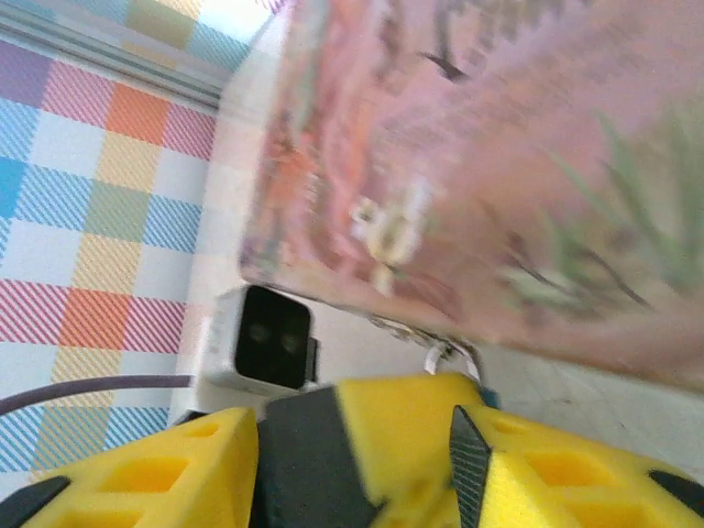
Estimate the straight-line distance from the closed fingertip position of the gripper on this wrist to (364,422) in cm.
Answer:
2.4

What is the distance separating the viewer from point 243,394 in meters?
0.18

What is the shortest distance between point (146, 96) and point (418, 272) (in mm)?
789

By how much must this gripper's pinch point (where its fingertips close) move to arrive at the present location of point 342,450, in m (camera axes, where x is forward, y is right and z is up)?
(0.023, -0.003, -0.015)

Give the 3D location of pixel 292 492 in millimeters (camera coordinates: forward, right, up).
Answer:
(121, -15, -64)

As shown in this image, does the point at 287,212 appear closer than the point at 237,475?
No

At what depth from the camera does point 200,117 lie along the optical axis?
79.1cm

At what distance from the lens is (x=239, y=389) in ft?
0.60

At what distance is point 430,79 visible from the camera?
0.11 meters

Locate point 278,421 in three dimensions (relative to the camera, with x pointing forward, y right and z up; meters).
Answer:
(0.136, -0.022, -0.049)

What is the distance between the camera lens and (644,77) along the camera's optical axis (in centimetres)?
6.7

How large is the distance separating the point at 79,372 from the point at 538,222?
73.5 cm

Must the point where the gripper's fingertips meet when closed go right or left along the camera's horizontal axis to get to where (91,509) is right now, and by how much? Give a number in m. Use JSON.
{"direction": "left", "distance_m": 0.036}

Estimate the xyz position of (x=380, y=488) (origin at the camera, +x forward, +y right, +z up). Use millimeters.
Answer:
(105, 8, -54)

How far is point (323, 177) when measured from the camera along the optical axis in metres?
0.16

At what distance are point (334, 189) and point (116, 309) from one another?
0.65 m

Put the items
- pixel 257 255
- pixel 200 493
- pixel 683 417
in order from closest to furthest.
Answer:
1. pixel 200 493
2. pixel 683 417
3. pixel 257 255

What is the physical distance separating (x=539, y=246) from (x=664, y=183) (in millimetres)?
22

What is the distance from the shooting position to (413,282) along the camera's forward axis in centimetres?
11.0

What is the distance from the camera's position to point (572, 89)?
0.08 meters

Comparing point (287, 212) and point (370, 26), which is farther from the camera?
point (287, 212)

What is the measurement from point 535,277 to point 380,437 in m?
0.06

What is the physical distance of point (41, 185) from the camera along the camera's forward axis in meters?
0.65

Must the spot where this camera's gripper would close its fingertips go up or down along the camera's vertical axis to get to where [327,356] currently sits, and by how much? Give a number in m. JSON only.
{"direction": "down", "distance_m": 0.028}

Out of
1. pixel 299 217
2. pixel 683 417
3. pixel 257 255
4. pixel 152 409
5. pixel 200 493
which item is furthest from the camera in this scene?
pixel 152 409

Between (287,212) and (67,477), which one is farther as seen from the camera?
(287,212)

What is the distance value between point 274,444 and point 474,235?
0.293ft
